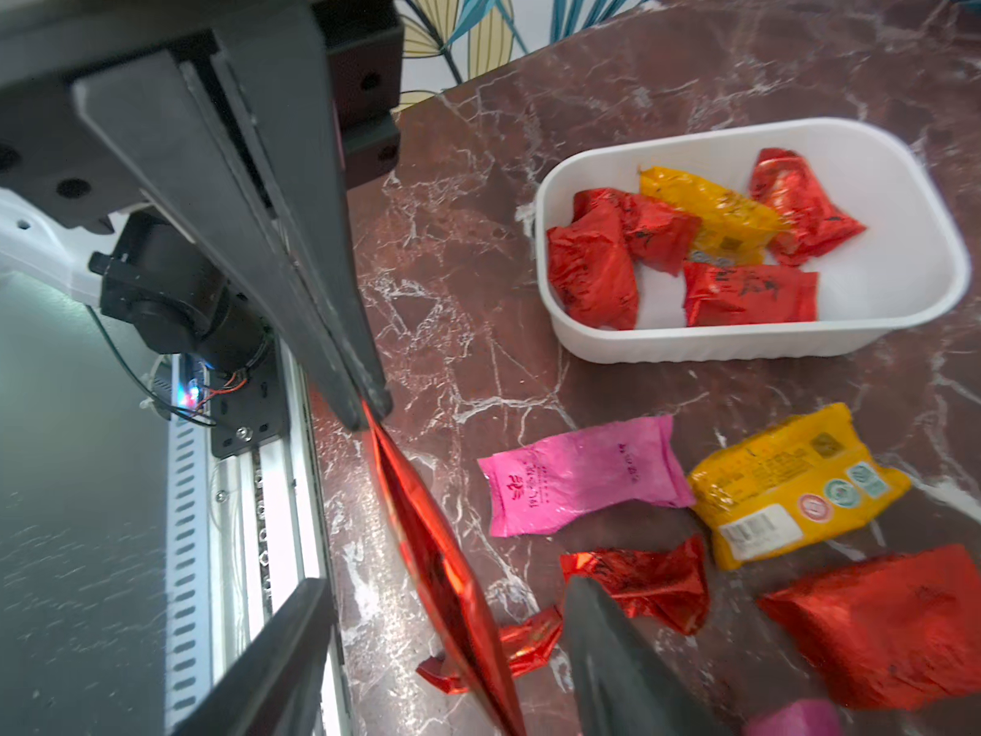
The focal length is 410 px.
**What's the distance between the gripper's fingertips and the storage box at (726,344)? Tell me briefly.**
Distance from the claw tips to the storage box at (726,344) is estimated at 26.3 cm.

